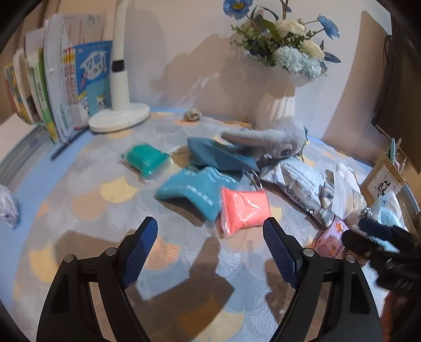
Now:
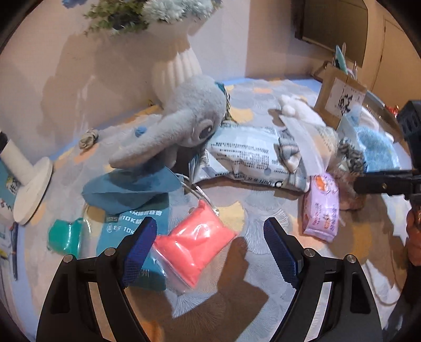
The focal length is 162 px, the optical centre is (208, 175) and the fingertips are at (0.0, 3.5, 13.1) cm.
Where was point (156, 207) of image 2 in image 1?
[233, 177]
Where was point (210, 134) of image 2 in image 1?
[286, 156]
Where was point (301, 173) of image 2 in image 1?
[328, 211]
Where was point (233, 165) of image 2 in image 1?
[290, 181]
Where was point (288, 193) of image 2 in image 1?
[314, 223]
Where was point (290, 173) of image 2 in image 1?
[322, 207]
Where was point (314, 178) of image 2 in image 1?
[336, 221]
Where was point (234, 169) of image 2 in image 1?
[289, 185]
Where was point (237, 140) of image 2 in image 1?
[300, 169]
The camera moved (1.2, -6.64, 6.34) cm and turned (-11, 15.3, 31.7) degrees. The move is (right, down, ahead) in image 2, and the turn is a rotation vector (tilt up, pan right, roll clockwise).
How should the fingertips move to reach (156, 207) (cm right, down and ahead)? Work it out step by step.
Match in image 1: (233, 177)
Lens distortion: small
Without the rotation = (233, 177) rotated by (11, -15.3, -31.7) degrees = (180, 145)
Parallax in y = 145 - 207 = -62 px
Pixels from centre = 145 - 175 = -30 px
Depth = (focal length * move down - pixels from centre * move ahead) / parallax = (162 * (-6.64) - (-30) * 6.34) / (-62) = (-1075.68 - (-190.2)) / (-62) = -885.48 / (-62) = 14.3 cm
Right of the camera ~ -4.8 cm
Down from the camera ~ 2.9 cm
From the fingertips = (right, down, depth) - fingertips = (-4.8, 2.9, 14.3) - (0.0, 3.5, 13.1) = (-4.8, -0.6, 1.2) cm
Would closing now pinch that exact spot? maybe
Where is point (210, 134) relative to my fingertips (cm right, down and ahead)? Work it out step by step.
Match in image 1: (286, 156)
Lens distortion: too large to triangulate
Depth by eye ~ 15.6 cm
Right of the camera ~ 0.2 cm
Down from the camera ~ -4.1 cm
From the fingertips = (right, down, depth) - fingertips = (0.2, -4.1, 15.6) - (0.0, 3.5, 13.1) = (0.2, -7.6, 2.5) cm
Would closing now pinch that exact spot? no
